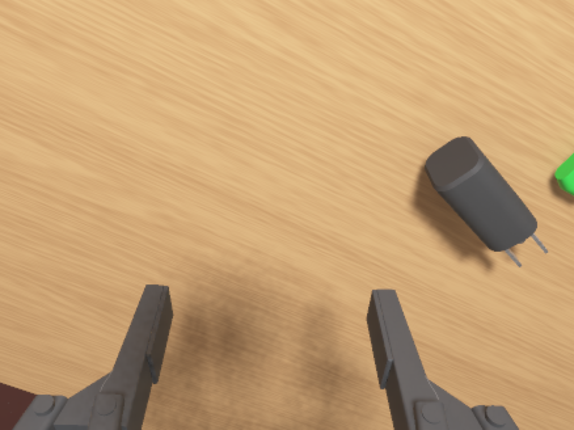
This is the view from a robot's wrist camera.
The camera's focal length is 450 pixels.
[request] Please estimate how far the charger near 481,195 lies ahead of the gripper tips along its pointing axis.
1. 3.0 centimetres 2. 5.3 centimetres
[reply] 2. 5.3 centimetres
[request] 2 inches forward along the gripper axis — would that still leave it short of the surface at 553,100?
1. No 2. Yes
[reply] 2. Yes
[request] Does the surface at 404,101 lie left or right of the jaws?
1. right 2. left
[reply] 1. right
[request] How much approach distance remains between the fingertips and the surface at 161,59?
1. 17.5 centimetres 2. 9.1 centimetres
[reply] 2. 9.1 centimetres
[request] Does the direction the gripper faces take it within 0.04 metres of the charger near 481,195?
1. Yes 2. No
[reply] 2. No
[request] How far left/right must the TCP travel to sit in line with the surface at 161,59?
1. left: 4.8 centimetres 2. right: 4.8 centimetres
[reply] 1. left: 4.8 centimetres
